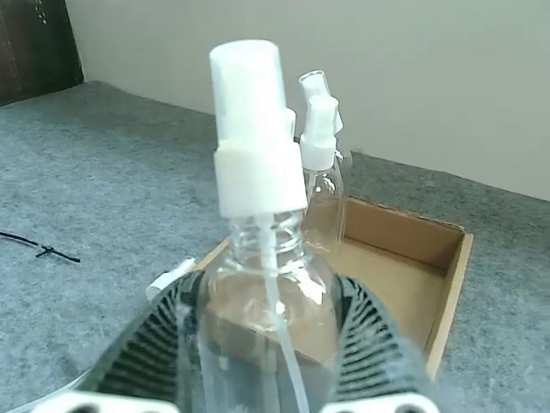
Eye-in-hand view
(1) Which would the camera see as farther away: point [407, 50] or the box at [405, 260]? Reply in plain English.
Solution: I'd go with point [407, 50].
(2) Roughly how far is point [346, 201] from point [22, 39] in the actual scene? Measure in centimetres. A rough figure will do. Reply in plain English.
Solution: It comes to 59cm.
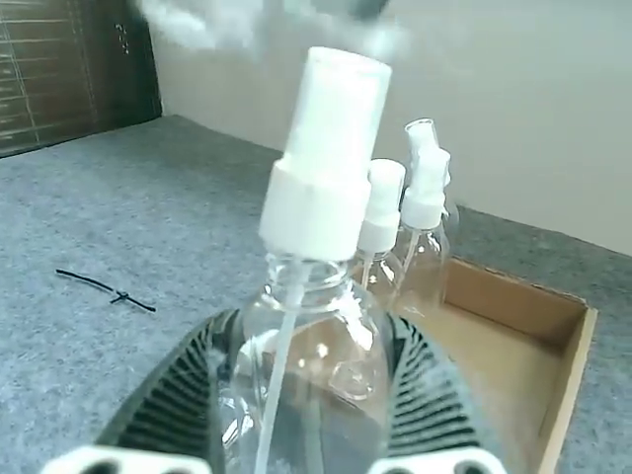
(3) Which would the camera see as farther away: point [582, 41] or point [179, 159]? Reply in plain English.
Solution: I'd go with point [179, 159].
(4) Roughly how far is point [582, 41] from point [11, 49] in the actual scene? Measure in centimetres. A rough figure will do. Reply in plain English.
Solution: It comes to 64cm.
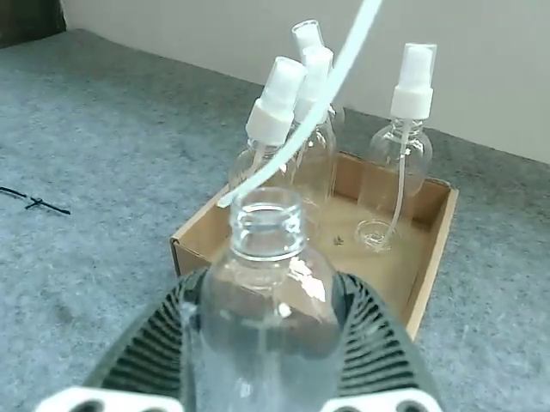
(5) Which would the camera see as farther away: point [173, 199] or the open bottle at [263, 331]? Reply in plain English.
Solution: I'd go with point [173, 199].
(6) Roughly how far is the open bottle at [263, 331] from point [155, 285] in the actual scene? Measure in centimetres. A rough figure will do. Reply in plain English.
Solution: It comes to 18cm.
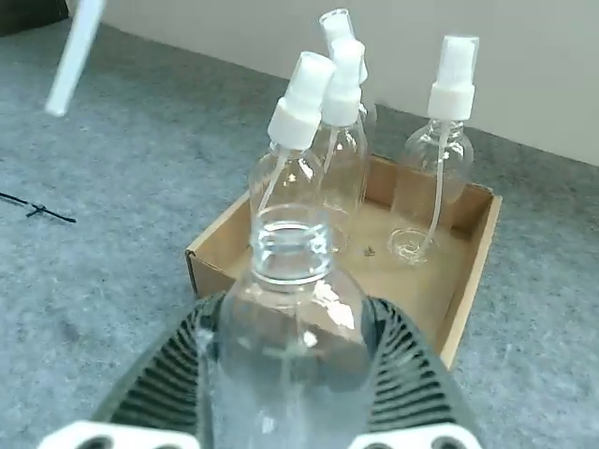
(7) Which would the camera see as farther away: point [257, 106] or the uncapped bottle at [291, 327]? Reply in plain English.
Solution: I'd go with point [257, 106].
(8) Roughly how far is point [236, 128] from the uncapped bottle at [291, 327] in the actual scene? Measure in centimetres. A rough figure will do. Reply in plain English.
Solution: It comes to 35cm.
